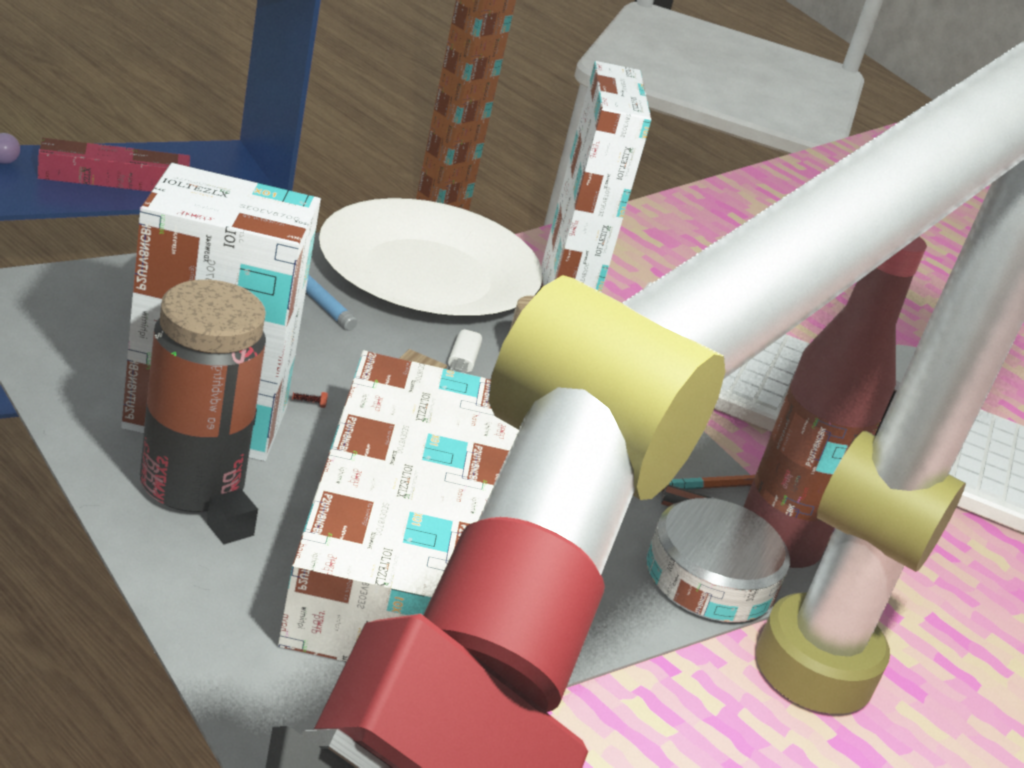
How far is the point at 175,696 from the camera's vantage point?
1698 mm

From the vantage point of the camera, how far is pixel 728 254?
533 millimetres

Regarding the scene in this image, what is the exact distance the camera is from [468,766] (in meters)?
0.424

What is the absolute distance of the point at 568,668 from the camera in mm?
447

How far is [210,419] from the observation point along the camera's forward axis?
0.845m

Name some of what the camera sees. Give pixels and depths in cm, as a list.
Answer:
- can (717,560): 90.2 cm
- box (598,176): 107.1 cm

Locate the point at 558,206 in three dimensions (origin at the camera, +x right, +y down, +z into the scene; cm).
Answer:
(3.7, -14.1, 117.6)

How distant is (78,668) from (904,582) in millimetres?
1058

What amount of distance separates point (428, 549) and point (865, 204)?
0.346 m

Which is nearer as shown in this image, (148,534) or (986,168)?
(986,168)

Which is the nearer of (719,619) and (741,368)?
(719,619)

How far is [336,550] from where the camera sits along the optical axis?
0.796 metres

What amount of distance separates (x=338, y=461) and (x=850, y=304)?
0.319 meters

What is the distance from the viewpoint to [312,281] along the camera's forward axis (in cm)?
111.6

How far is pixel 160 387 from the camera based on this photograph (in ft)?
2.763

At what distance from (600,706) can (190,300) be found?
32.4 centimetres

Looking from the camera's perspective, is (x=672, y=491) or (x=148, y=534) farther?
(x=672, y=491)

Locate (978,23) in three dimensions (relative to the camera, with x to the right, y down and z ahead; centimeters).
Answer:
(119.9, -92.7, 381.9)
